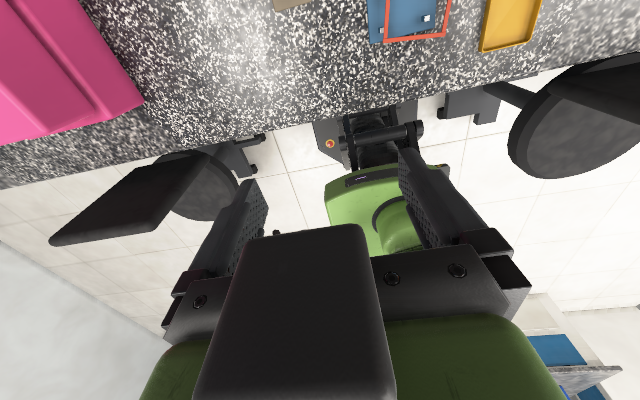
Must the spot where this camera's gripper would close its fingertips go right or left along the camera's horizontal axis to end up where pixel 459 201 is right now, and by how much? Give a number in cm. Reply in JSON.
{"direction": "right", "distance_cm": 5.4}

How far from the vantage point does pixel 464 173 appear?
1.618 meters

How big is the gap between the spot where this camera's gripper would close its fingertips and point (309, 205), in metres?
1.674

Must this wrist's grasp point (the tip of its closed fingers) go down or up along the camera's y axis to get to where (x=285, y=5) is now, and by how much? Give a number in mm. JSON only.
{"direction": "up", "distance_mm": 391}

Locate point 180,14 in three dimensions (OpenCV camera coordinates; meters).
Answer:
(-0.301, -0.400, 0.492)

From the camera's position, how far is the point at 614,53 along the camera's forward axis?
20.66 inches

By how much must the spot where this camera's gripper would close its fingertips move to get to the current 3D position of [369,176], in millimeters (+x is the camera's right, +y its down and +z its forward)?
(112, -43, 382)

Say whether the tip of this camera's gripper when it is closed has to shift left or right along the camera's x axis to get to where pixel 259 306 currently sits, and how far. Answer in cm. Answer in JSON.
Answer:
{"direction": "left", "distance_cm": 1.7}

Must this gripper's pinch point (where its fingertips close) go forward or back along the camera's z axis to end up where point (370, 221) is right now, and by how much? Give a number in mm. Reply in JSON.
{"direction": "forward", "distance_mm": 425}

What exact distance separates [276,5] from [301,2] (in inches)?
2.07

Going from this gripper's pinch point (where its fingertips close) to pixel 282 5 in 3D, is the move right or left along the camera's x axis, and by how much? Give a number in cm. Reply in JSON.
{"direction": "left", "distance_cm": 8.3}

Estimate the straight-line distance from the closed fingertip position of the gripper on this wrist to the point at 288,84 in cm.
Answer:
51.0

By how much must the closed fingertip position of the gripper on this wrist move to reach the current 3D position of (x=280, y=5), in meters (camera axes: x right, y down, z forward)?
(-0.087, -0.391, 0.316)

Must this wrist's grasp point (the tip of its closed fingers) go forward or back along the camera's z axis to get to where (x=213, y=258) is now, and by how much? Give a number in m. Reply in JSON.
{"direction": "back", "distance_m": 0.055}

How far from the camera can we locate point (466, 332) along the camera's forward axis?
51 mm

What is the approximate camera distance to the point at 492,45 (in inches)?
20.30

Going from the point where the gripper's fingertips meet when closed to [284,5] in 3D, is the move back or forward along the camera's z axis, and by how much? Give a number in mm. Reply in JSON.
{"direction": "forward", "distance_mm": 316}

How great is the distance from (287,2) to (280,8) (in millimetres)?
18

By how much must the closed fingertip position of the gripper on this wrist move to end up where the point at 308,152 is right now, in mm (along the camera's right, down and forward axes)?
(-83, -307, 1375)
